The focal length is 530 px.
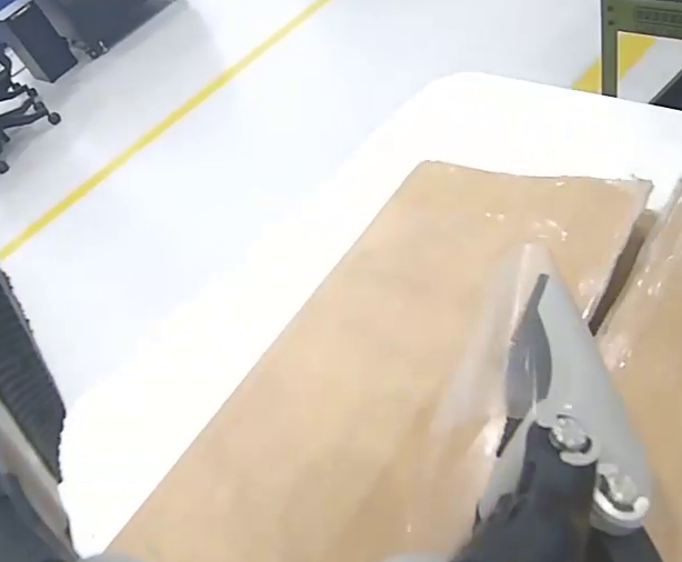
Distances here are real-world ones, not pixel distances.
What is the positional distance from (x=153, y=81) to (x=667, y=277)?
2.84 meters

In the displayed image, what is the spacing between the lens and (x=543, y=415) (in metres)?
0.10

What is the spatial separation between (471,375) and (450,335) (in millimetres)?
21

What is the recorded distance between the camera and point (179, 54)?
8.887 ft

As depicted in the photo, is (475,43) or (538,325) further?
(475,43)

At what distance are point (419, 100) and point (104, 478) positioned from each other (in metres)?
0.52

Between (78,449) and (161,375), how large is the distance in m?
0.10

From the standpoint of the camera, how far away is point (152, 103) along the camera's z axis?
2438 mm

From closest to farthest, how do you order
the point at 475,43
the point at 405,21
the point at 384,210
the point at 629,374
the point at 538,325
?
1. the point at 538,325
2. the point at 629,374
3. the point at 384,210
4. the point at 475,43
5. the point at 405,21

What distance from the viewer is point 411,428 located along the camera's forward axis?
0.706ft

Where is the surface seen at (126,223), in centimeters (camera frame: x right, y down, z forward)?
(-77.2, -20.5, 182.5)

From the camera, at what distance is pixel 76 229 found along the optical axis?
192.4 centimetres

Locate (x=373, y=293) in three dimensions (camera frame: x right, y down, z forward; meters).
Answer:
(0.015, 0.006, 0.261)

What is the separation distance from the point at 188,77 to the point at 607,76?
2021 mm

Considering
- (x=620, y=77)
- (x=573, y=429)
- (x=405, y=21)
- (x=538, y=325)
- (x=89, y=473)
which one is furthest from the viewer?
(x=405, y=21)

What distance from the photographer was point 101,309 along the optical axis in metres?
1.56

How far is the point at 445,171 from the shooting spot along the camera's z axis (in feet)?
0.97

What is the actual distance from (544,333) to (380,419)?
0.12 m

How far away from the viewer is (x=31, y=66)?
3.23 metres

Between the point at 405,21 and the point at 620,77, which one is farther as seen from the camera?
the point at 405,21

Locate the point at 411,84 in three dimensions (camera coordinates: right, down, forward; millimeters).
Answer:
(238, -660, 1796)

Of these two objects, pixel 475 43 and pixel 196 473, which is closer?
pixel 196 473

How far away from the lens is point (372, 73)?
192.8 cm
